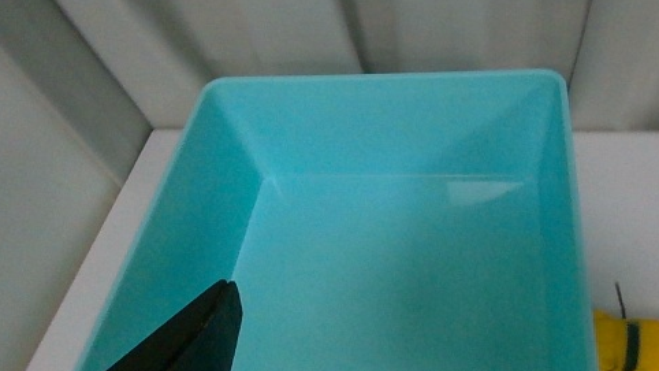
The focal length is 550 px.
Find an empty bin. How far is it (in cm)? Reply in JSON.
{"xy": [566, 189], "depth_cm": 29.7}
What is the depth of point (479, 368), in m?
0.331
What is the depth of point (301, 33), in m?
0.363
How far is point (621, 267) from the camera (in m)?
0.363
